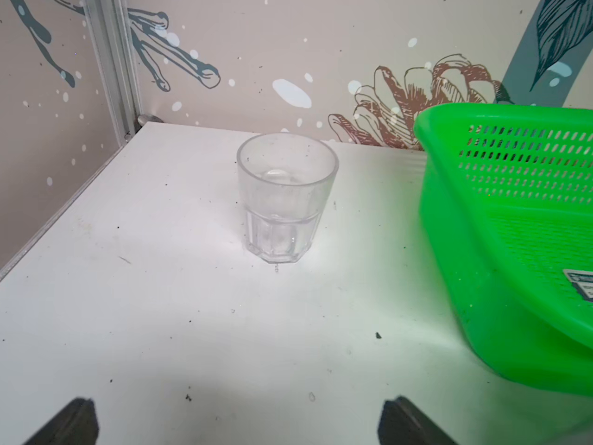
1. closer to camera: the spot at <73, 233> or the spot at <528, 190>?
the spot at <73, 233>
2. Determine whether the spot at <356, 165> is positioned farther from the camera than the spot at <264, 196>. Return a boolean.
true
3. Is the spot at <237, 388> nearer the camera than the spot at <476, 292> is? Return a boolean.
true
